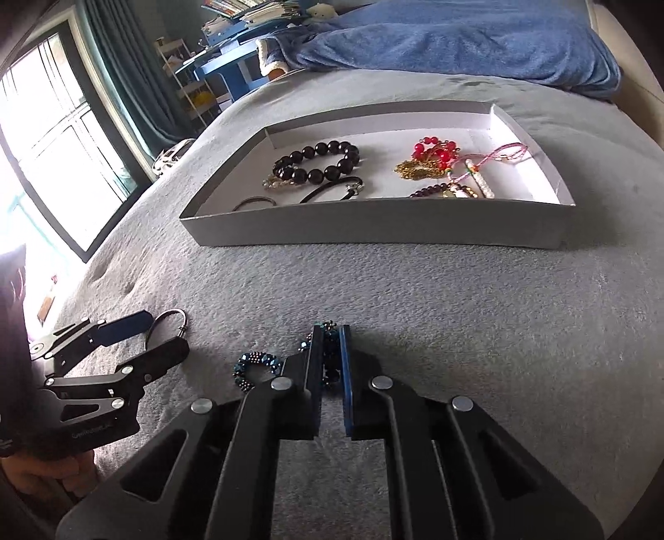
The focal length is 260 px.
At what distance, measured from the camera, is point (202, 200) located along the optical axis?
0.706 feet

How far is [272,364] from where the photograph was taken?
127mm

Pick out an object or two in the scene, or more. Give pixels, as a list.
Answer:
- dark blue beaded bracelet (253, 368)
- window (50, 162)

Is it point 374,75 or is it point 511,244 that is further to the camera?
point 374,75

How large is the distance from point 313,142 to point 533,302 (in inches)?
11.39

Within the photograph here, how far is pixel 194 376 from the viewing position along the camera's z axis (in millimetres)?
134

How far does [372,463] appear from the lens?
8.5 centimetres

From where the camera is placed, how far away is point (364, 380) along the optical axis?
0.259 feet

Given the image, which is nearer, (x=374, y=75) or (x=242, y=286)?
(x=242, y=286)

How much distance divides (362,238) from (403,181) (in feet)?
0.25

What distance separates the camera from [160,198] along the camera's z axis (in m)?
0.33

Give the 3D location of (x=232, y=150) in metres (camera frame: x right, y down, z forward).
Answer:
(-0.161, -0.204, 0.372)

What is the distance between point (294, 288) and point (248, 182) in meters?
0.17

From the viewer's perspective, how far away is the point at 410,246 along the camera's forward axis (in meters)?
0.15

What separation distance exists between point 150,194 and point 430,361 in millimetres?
473

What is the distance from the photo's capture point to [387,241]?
156 mm

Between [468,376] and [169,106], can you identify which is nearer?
[468,376]

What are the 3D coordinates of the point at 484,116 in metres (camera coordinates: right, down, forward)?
(0.175, -0.175, 0.208)
